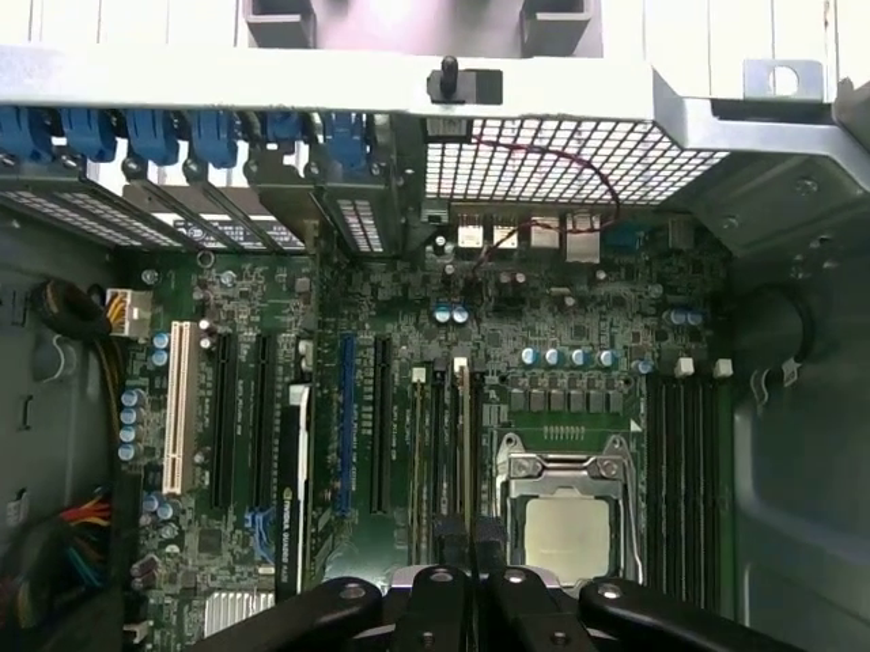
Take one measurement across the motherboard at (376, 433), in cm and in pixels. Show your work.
True size ≈ 31.7 cm
Edges: (118, 454), (728, 406)
Size in pixels = sqrt((728 - 118)^2 + (454 - 406)^2) = 612 px
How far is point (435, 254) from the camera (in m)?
0.288
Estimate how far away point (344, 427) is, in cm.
27.1
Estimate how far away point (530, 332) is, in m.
0.287
